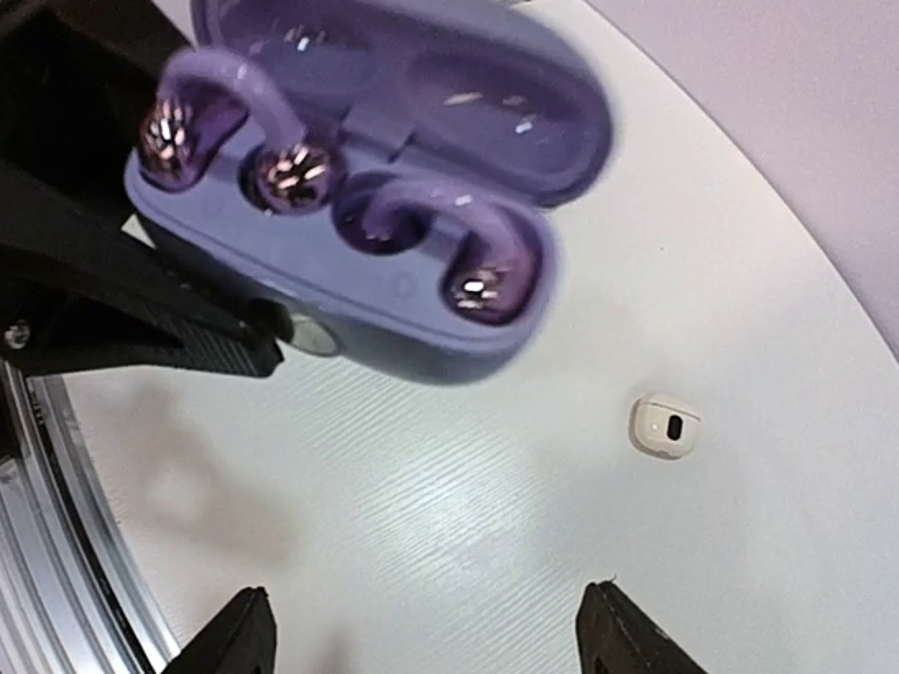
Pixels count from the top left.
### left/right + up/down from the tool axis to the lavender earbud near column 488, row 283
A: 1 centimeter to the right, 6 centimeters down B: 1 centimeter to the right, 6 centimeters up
B

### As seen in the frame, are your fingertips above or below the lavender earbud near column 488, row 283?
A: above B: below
B

